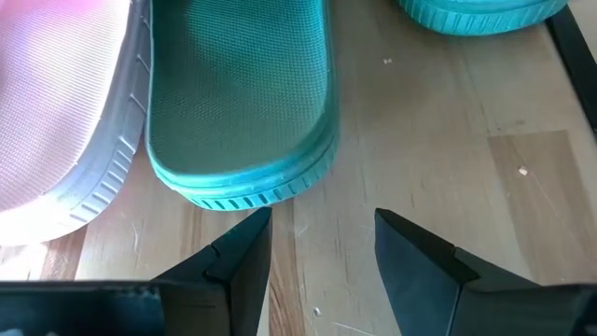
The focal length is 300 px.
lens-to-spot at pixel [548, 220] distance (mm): 114
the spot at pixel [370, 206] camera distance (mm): 126
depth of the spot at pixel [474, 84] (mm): 144
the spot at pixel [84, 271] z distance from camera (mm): 131
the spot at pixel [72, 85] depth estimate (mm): 148
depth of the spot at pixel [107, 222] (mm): 139
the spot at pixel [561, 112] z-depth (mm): 132
